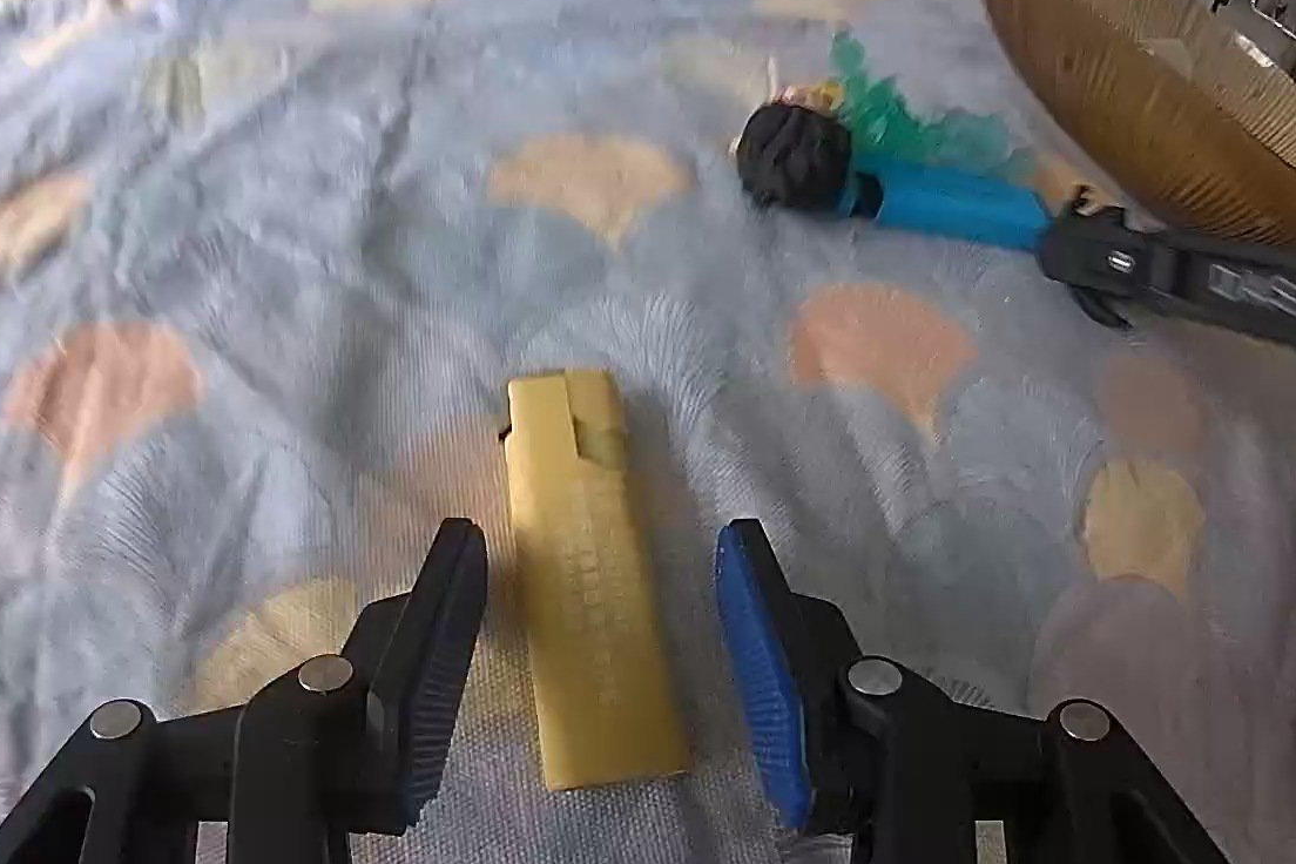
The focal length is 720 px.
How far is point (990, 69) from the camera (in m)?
0.291
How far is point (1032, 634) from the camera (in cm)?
12.6
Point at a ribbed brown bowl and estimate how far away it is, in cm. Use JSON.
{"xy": [1140, 128], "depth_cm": 19.1}
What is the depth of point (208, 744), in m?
0.067
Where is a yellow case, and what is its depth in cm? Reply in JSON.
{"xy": [586, 588], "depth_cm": 11.8}
